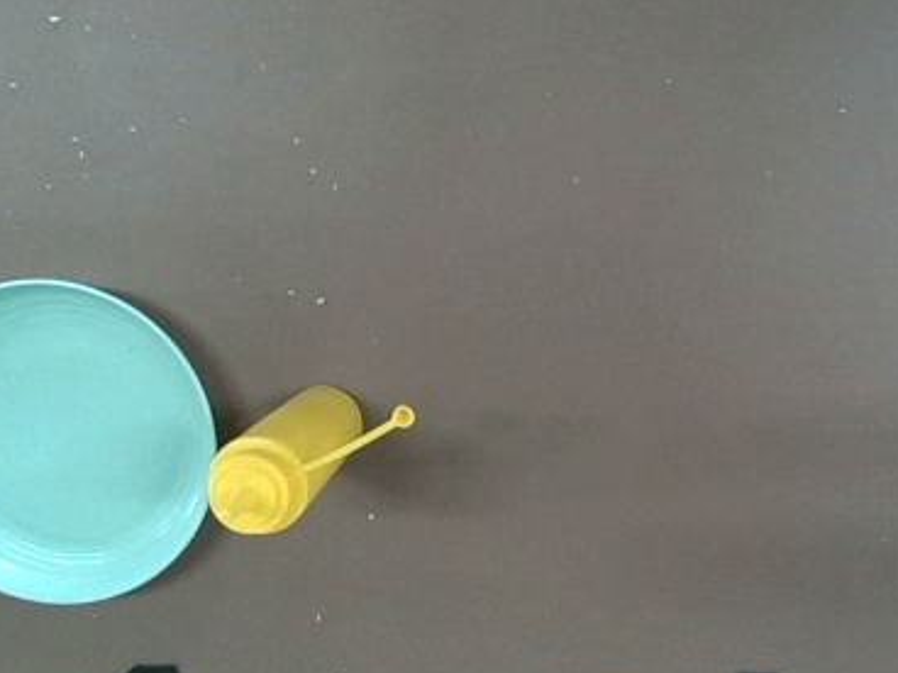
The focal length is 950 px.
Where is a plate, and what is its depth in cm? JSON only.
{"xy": [47, 432], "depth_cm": 57.6}
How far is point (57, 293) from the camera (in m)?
0.552
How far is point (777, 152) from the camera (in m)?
0.552
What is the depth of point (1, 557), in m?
0.577
